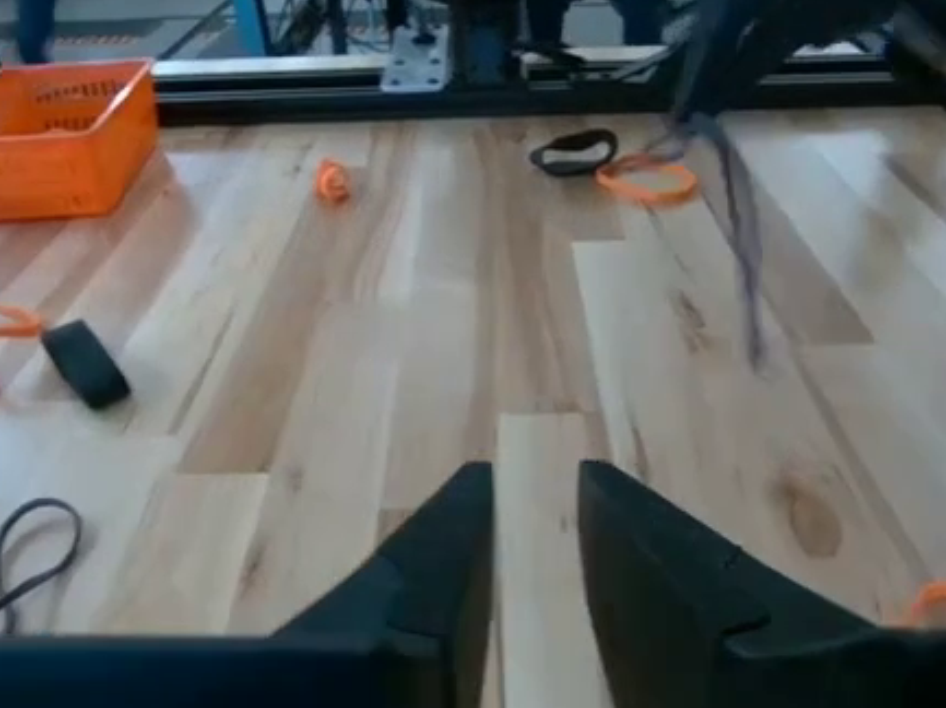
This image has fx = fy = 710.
Which lateral direction decreases the gripper's distance from the orange basket near (33, 149)?
Answer:
Left.
The gripper should line up with the orange basket near (33, 149). Does that mean moving down or up in the image?
Answer:
Up.
After the gripper moves 70 cm in its pointing direction, are the fingertips short of the point level with the orange basket near (33, 149)? Answer yes or no.
Answer:
No.
